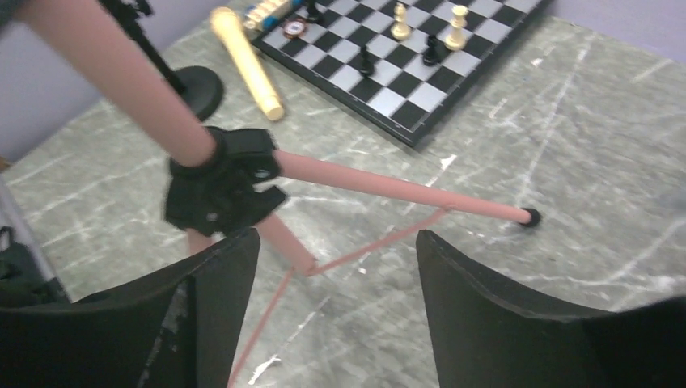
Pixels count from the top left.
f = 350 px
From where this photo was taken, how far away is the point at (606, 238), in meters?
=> 0.349 m
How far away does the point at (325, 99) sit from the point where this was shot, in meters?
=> 0.489 m
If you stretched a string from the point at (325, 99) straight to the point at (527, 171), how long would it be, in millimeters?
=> 274 mm
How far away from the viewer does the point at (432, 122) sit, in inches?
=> 16.5 in
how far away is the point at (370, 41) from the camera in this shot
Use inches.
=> 19.6 in
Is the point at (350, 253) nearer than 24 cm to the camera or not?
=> No
